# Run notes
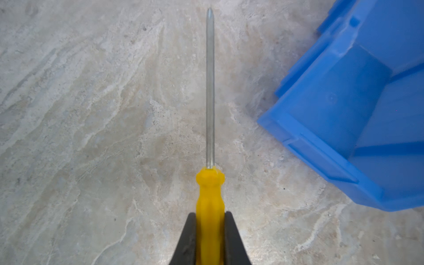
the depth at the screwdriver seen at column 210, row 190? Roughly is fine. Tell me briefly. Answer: Around 9cm.
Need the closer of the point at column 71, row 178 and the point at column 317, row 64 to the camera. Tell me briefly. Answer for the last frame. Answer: The point at column 317, row 64 is in front.
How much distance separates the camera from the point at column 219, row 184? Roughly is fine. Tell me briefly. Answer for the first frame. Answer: Somewhere near 9cm.
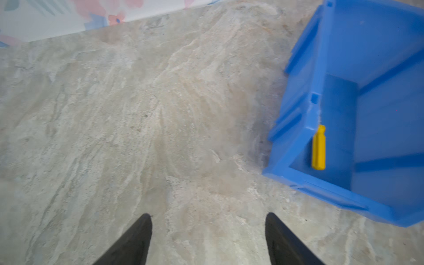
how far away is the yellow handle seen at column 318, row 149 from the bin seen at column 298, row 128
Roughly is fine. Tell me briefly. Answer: About 11cm.
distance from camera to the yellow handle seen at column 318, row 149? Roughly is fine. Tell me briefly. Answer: The depth is 22cm.
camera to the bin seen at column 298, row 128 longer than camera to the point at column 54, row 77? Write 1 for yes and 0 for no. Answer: 0
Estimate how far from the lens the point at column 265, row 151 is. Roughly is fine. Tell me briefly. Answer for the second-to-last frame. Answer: It's roughly 21cm from the lens.
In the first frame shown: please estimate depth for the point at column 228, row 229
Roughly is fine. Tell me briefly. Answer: It's about 7cm away.
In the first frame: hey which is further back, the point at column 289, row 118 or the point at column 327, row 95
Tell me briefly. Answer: The more distant is the point at column 327, row 95.
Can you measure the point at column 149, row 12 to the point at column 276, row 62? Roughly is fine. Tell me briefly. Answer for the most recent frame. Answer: Approximately 31cm.
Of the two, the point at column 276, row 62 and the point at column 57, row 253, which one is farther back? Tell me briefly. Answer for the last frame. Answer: My answer is the point at column 276, row 62.
